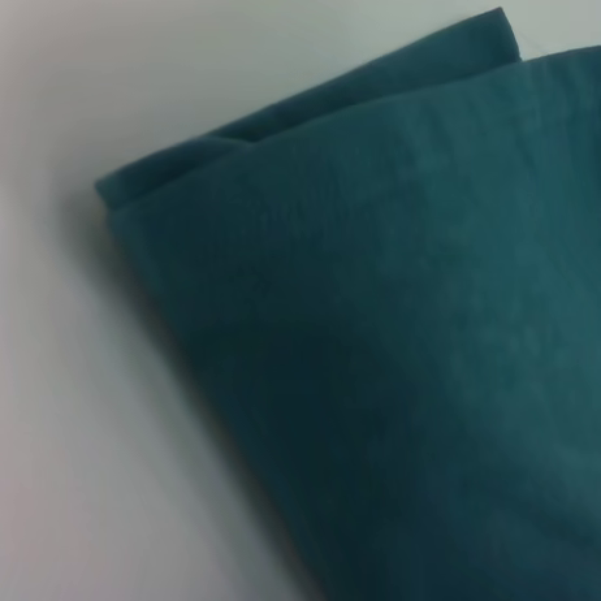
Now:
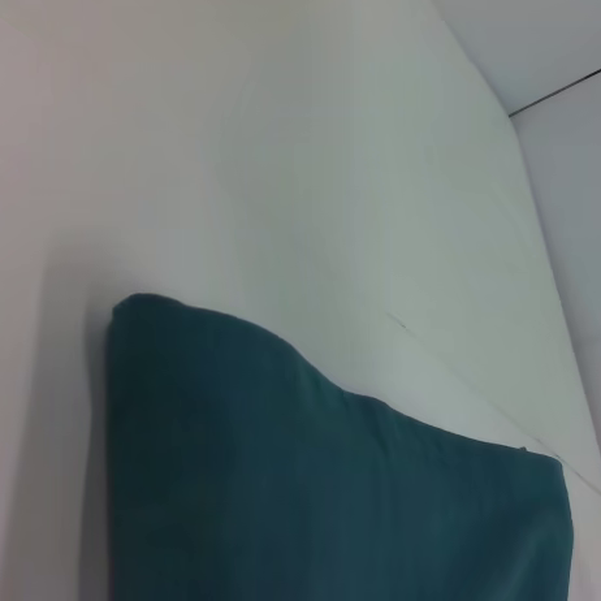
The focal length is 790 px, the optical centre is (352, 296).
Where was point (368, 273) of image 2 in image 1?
out of view
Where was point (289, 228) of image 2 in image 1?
out of view
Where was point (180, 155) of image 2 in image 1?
out of view
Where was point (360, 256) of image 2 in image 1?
out of view
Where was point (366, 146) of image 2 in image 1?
out of view
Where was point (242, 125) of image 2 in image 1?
out of view
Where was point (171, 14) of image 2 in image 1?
out of view
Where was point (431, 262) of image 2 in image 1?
out of view
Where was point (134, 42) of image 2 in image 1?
out of view
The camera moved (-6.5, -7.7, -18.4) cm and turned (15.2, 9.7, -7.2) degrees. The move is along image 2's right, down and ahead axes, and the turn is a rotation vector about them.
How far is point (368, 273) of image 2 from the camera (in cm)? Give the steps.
In image 1: out of view, so can't triangulate
Depth by eye ~ 50.3 cm
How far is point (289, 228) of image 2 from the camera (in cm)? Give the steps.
In image 1: out of view, so can't triangulate
Depth by eye ~ 43.1 cm
